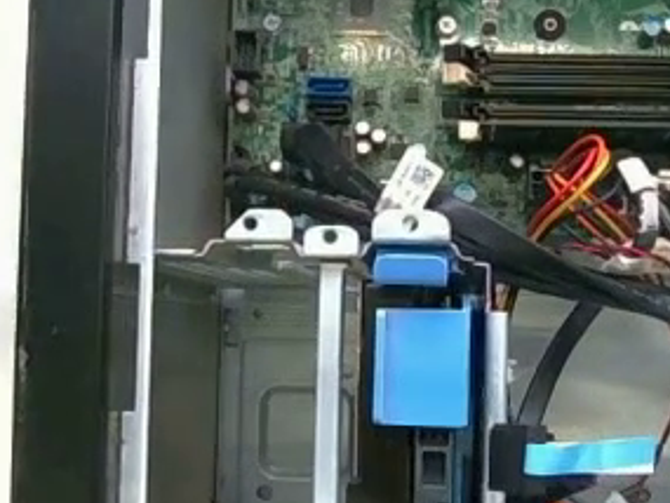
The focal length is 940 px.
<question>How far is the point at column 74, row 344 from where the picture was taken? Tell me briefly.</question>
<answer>Roughly 0.199 metres.</answer>
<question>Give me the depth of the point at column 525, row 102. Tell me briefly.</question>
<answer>It's 0.344 metres away.</answer>
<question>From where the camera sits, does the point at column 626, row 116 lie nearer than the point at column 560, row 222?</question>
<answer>Nope</answer>
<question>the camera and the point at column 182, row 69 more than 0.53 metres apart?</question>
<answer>Nope</answer>
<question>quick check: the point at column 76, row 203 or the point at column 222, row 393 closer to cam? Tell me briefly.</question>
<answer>Should be the point at column 76, row 203.</answer>
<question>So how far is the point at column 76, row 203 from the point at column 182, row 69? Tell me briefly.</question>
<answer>Approximately 0.108 metres.</answer>
